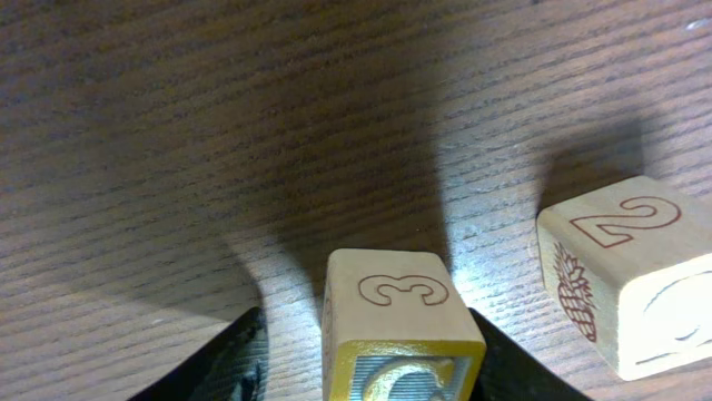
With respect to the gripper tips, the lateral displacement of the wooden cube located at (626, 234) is 57 millimetres right.
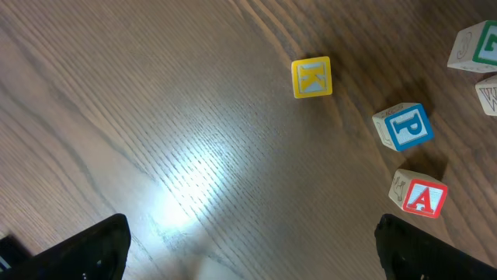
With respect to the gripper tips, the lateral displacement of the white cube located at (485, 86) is 191 millimetres right.
